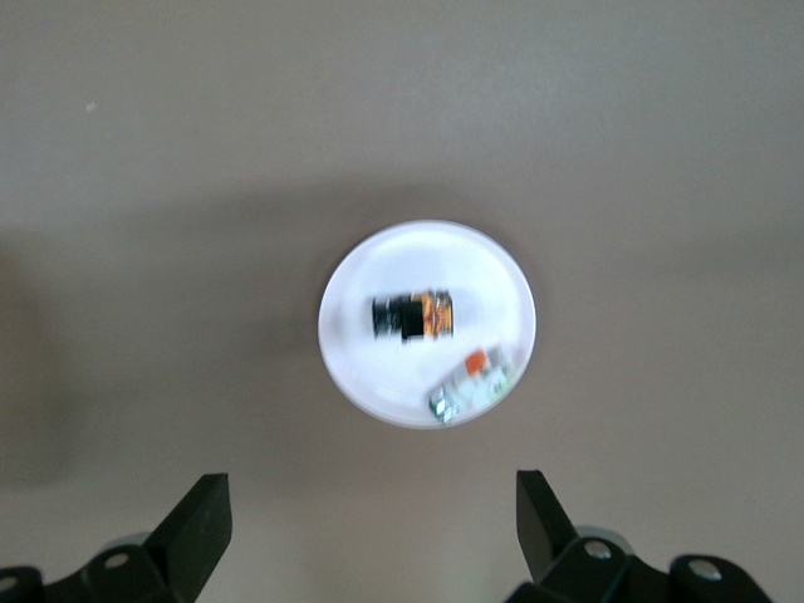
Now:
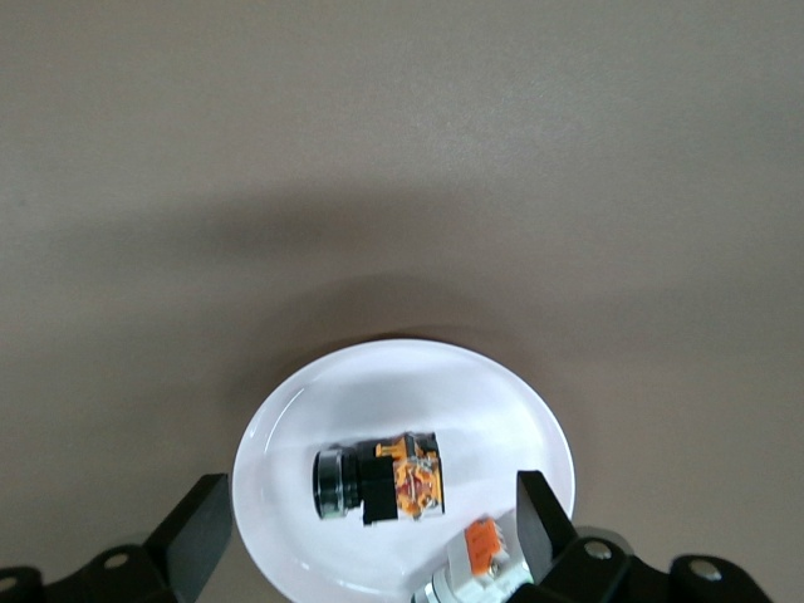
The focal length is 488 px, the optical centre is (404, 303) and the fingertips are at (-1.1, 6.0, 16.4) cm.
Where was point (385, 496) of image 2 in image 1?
[416, 322]
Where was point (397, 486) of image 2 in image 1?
[424, 317]
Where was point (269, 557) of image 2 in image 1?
[340, 371]
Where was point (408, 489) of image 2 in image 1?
[431, 319]
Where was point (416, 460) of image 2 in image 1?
[436, 300]
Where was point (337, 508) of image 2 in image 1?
[386, 331]
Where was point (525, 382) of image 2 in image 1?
[507, 255]
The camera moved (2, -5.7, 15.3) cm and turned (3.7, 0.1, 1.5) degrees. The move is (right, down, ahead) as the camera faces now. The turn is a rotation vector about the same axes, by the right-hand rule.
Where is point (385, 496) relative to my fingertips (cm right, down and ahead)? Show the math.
Match in image 1: (416, 322)
Lens distortion: small
Without the rotation = (416, 322) rotated by (-3.7, -0.1, -1.5) degrees = (416, 353)
Disparity in y = 353 − 496 = -143 px
Pixels from centre = 353 − 303 = 50 px
Depth = (focal length × move down − pixels from centre × move ahead) ÷ disparity = (488 × (-5.7) − 50 × 15.3) ÷ (-143) = (-2781.6 − 765) ÷ (-143) = -3546.6 ÷ (-143) = 24.8 cm
Right of the camera = (x − centre x) × depth ÷ focal length = (385 − 404) × 24.8 ÷ 488 = -1.0 cm
Down from the camera = (y − centre y) × depth ÷ focal length = (496 − 303) × 24.8 ÷ 488 = 9.8 cm
From the fingertips = (right, down, depth) − fingertips = (-1.0, 9.8, 24.8) − (-1.1, 6.0, 16.4) = (0.1, 3.8, 8.4) cm
Would closing now pinch that exact spot? no
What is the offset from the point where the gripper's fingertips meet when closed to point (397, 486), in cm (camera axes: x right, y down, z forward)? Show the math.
Match in image 1: (424, 317)
Lens distortion: small
Without the rotation = (424, 317) rotated by (-3.7, -0.1, -1.5) degrees = (424, 348)
Disparity in y = 348 − 486 = -138 px
Pixels from centre = 348 − 303 = 45 px
Depth = (focal length × move down − pixels from centre × move ahead) ÷ disparity = (488 × (-5.7) − 45 × 15.3) ÷ (-138) = (-2781.6 − 688.5) ÷ (-138) = -3470.1 ÷ (-138) = 25.1 cm
Right of the camera = (x − centre x) × depth ÷ focal length = (397 − 404) × 25.1 ÷ 488 = -0.4 cm
Down from the camera = (y − centre y) × depth ÷ focal length = (486 − 303) × 25.1 ÷ 488 = 9.4 cm
From the fingertips = (right, down, depth) − fingertips = (-0.4, 9.4, 25.1) − (-1.1, 6.0, 16.4) = (0.7, 3.4, 8.7) cm
Would closing now pinch that exact spot? no
